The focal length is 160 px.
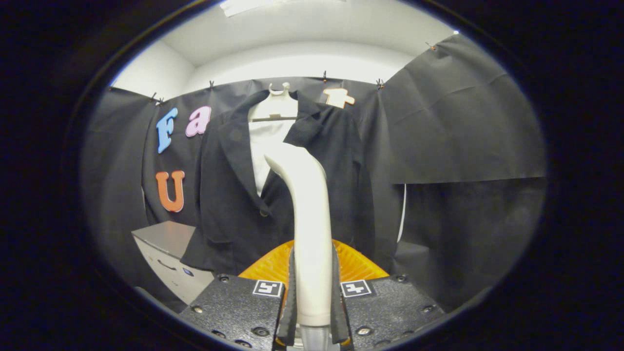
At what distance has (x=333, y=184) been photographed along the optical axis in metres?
0.314

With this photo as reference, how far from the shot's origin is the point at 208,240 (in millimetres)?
258

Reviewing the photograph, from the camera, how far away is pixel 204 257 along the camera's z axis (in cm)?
27.8

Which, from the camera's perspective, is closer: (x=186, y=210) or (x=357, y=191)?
(x=357, y=191)

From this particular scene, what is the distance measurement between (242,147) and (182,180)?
2.331 ft

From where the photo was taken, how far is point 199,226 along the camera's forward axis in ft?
1.066

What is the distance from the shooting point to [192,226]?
1.681 ft

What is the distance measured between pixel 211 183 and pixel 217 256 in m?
0.191

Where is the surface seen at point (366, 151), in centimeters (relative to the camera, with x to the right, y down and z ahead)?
(28.7, -16.8, 85.3)

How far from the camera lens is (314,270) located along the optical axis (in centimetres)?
8.4

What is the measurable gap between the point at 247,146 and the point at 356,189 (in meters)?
0.249

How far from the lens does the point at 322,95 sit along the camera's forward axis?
0.836 metres

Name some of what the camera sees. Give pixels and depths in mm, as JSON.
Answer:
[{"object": "steamer", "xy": [305, 214], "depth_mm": 114}, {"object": "jacket", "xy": [234, 195], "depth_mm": 284}]

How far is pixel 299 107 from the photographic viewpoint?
0.342 meters

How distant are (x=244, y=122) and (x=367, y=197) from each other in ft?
1.130

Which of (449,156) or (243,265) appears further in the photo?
(449,156)

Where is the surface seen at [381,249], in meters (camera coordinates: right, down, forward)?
(0.384, 0.484, 0.772)

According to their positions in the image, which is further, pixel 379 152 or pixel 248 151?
pixel 379 152
